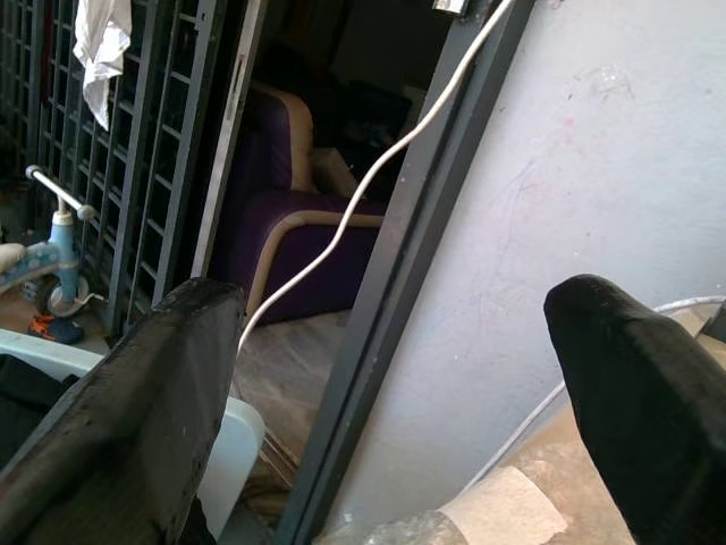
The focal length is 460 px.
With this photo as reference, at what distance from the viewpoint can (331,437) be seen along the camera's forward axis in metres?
0.861

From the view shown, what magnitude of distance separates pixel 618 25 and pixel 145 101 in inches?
48.75

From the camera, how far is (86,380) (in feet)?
0.205

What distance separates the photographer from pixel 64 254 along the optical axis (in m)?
1.418

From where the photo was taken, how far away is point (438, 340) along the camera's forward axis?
2.532 ft

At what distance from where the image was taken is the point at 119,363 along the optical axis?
0.210ft

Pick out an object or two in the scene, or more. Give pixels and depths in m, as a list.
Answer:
- grey wall (591, 172): 0.592 m

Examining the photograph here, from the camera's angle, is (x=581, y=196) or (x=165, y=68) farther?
(x=165, y=68)

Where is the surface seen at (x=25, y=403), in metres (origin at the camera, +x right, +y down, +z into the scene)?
(-0.278, 0.111, 0.380)

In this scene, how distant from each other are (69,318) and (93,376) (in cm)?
163.3

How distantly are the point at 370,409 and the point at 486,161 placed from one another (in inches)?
18.60

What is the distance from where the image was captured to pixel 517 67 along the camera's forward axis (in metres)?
0.628

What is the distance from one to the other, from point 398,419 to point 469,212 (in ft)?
1.284

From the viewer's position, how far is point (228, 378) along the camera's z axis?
0.313ft

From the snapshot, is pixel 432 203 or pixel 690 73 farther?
pixel 432 203

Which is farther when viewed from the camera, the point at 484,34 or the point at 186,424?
the point at 484,34

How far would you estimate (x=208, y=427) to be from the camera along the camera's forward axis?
0.082 metres

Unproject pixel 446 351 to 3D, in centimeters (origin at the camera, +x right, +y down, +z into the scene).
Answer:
(13.9, 13.6, 76.5)
